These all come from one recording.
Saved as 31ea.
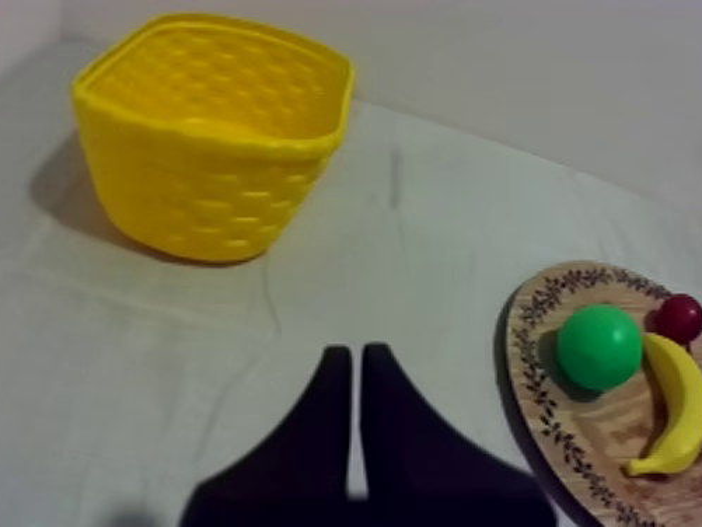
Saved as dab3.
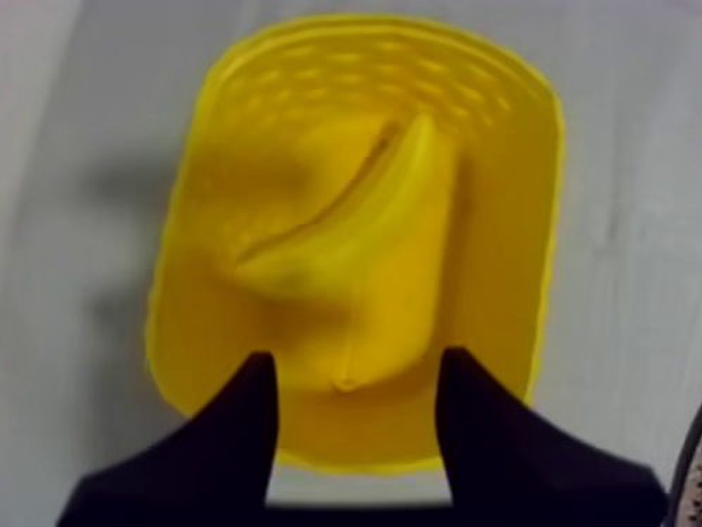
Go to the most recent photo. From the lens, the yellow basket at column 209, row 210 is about 304 millimeters away.
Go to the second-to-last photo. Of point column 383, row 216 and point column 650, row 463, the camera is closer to point column 650, row 463.
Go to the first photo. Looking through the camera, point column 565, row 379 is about 393 millimeters away.
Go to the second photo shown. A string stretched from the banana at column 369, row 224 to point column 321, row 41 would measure 129 millimeters.
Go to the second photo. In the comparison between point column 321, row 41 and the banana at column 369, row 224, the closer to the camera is point column 321, row 41.
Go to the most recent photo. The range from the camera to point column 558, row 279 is 352 millimeters.
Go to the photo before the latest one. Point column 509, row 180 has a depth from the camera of 627 millimeters.
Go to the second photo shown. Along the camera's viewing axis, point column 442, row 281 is 354 millimeters out.
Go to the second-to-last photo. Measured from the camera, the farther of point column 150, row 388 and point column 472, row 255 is point column 472, row 255.
